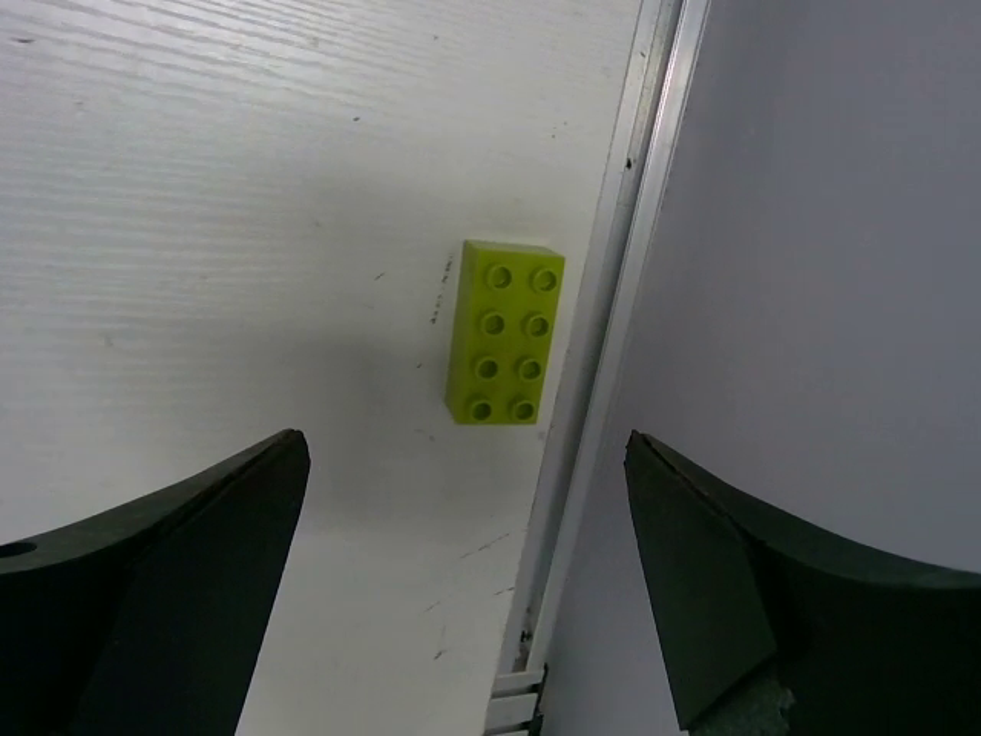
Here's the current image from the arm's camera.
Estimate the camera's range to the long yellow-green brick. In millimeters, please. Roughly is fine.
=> 204
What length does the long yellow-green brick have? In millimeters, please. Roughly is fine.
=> 64
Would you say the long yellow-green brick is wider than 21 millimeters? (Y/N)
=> Y
